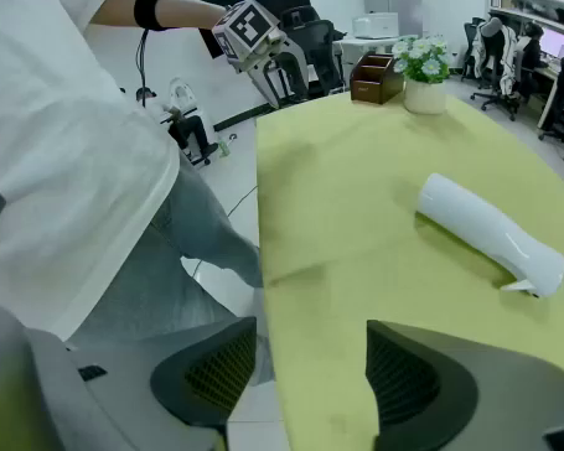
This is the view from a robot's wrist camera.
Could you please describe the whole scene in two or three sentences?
A gripper's two dark, ridged fingers reach toward a yellow-green tabletop with a shiny white, tube-like object lying on it. A brown organizer and a potted plant with pale flowers stand toward the far end, and a person in a white top and jeans is beside the table with another gripper device bearing a black-and-white marker. Behind them is a bright office with chairs, desks and other people.

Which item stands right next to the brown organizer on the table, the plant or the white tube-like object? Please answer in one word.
Plant

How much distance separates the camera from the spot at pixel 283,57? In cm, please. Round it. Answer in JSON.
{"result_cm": 29}

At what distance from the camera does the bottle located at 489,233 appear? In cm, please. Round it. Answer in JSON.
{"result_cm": 12}

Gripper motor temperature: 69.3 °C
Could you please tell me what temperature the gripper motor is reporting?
The gripper motor is reporting a temperature of 69.3 °C.

